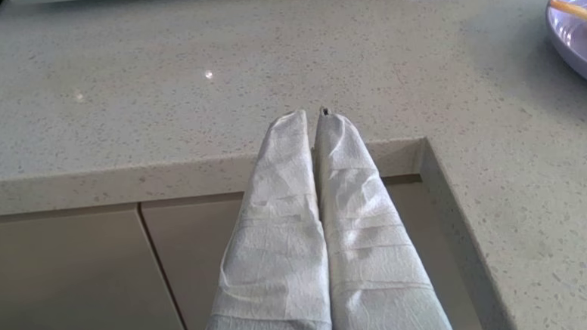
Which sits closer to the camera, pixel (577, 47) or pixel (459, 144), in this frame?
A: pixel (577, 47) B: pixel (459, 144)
B
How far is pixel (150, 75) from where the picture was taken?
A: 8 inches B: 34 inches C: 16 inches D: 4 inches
C
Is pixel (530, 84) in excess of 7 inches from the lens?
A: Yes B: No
A
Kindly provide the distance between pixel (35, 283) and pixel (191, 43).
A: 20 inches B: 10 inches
B
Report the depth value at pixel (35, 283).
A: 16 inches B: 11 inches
A
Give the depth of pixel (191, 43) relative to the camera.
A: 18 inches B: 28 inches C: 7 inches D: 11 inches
A
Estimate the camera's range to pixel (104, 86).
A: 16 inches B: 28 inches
A
